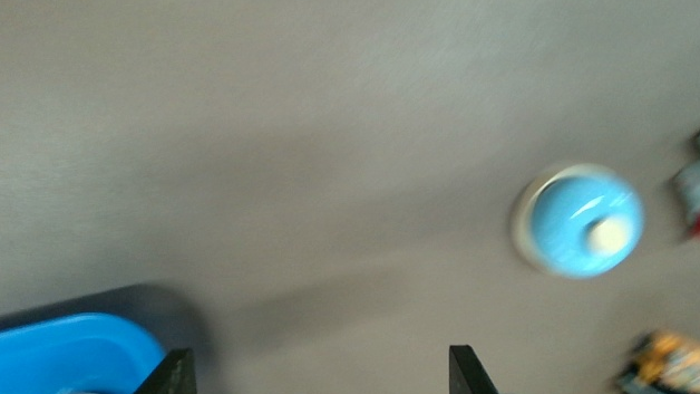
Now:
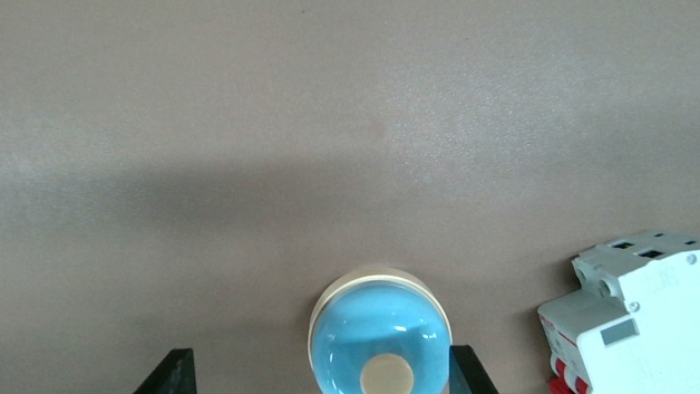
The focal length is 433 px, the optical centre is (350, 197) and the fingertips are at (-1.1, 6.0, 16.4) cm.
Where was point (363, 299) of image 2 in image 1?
[572, 189]
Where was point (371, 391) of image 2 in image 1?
[601, 245]
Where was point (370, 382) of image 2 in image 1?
[599, 240]
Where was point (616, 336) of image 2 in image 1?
out of view
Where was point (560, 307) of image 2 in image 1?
[695, 171]
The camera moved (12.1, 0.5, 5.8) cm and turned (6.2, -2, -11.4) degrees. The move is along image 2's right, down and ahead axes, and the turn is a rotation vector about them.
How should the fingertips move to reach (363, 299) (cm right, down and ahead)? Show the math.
Same point in image 1: (572, 189)
Lens distortion: small
With the camera's turn undone = (572, 189) rotated by (-6.2, 2, 11.4) degrees = (586, 283)
Parallax in x = 586 - 363 = 223 px
Pixels from centre = 586 - 350 = 236 px
Depth = (focal length * move right - pixels from centre * move ahead) / parallax = (433 * 12.1 - 236 * 5.8) / 223 = (5239.3 - 1368.8) / 223 = 3870.5 / 223 = 17.4 cm
Right of the camera = (x - centre x) * depth / focal length = (363 - 350) * 17.4 / 433 = 0.5 cm
Down from the camera = (y - centre y) * depth / focal length = (299 - 197) * 17.4 / 433 = 4.1 cm
Offset = (right, down, depth) - fingertips = (0.5, 4.1, 17.4) - (-1.1, 6.0, 16.4) = (1.6, -1.9, 1.0) cm
Is that point where the fingertips would close? maybe
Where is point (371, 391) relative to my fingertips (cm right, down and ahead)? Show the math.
Same point in image 1: (601, 245)
Lens distortion: small
With the camera's turn undone = (601, 245) rotated by (-6.2, 2, 11.4) degrees = (608, 347)
Parallax in x = 608 - 371 = 237 px
Pixels from centre = 608 - 350 = 258 px
Depth = (focal length * move right - pixels from centre * move ahead) / parallax = (433 * 12.1 - 258 * 5.8) / 237 = (5239.3 - 1496.4) / 237 = 3742.9 / 237 = 15.8 cm
Right of the camera = (x - centre x) * depth / focal length = (371 - 350) * 15.8 / 433 = 0.8 cm
Down from the camera = (y - centre y) * depth / focal length = (391 - 197) * 15.8 / 433 = 7.1 cm
Offset = (right, down, depth) - fingertips = (0.8, 7.1, 15.8) - (-1.1, 6.0, 16.4) = (1.9, 1.1, -0.6) cm
Is that point where the fingertips would close? maybe
